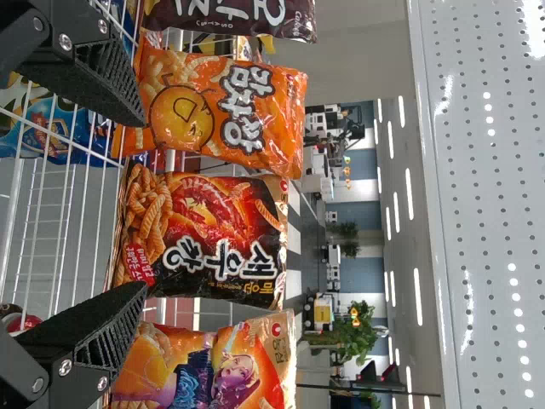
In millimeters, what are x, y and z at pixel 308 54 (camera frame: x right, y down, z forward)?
(193, -889, 1999)

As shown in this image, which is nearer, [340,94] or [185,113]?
[185,113]

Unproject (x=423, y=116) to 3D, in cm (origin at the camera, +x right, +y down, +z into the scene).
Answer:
(18.7, -11.0, 42.3)

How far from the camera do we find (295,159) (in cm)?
42.6

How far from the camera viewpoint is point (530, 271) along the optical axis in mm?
367

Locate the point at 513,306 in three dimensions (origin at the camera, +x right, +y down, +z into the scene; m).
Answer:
(0.259, 0.114, 0.363)

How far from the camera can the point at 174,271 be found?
36.9 centimetres

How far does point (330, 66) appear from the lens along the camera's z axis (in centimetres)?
206.4

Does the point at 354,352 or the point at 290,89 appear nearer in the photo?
the point at 290,89

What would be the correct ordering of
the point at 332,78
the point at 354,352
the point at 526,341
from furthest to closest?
the point at 354,352 > the point at 332,78 > the point at 526,341

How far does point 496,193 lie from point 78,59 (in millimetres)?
430

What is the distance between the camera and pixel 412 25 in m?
0.450

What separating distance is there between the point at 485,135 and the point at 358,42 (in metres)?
1.713

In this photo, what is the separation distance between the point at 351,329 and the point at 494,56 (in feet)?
24.256

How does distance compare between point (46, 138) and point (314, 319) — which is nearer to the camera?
point (46, 138)

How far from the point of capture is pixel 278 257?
40.4cm

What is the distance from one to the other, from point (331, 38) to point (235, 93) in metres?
1.717

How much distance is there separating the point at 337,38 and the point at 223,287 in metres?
1.865

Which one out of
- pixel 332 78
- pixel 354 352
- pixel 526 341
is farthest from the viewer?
pixel 354 352

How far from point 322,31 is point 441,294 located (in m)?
1.818

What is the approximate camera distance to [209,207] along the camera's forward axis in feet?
1.236

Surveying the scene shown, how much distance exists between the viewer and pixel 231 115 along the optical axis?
0.403 meters

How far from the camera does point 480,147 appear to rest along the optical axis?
404 mm
